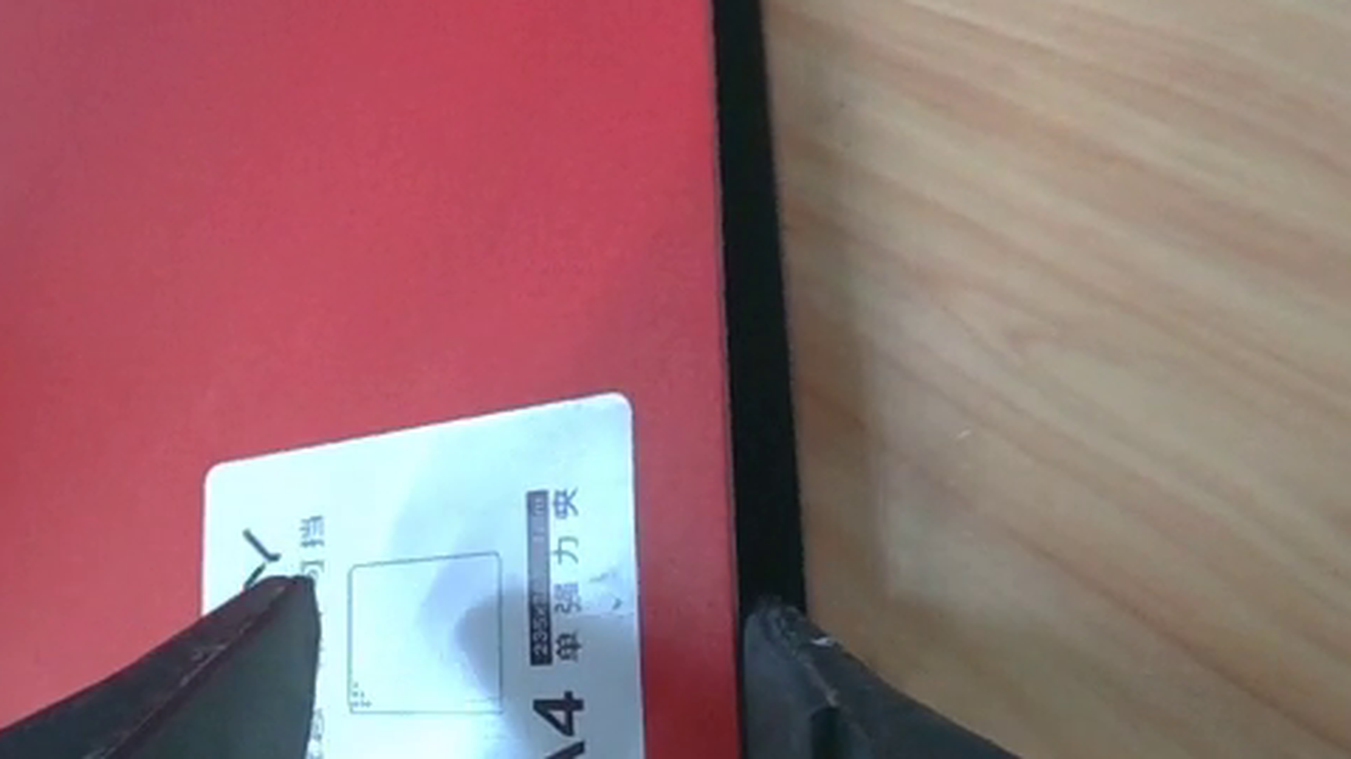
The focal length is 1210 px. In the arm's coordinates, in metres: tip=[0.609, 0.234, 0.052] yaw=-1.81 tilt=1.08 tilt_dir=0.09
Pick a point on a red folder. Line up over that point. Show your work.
Red folder: pixel (249, 117)
Going straight down, the gripper lands at: (532, 610)
Error right in the picture ≈ -0.060 m
Error up in the picture ≈ 0.080 m
Picture right, in the arm's axes = (cos(yaw), sin(yaw)) = (cos(-1.81), sin(-1.81)) = (-0.237, -0.972)
Picture up, in the arm's axes = (-sin(yaw), cos(yaw)) = (0.972, -0.237)
Move = error right × picture right + error up × picture up = -0.060 × (-0.237, -0.972) + 0.080 × (0.972, -0.237) = (0.092, 0.039) m
Goal = tip + move = (0.609, 0.234) + (0.092, 0.039) = (0.701, 0.273) m
Distance to move = √(0.092² + 0.039²) = 0.100 m
Lined up before moving (within 0.02 m)? 0.100 ≥ 0.02, so no
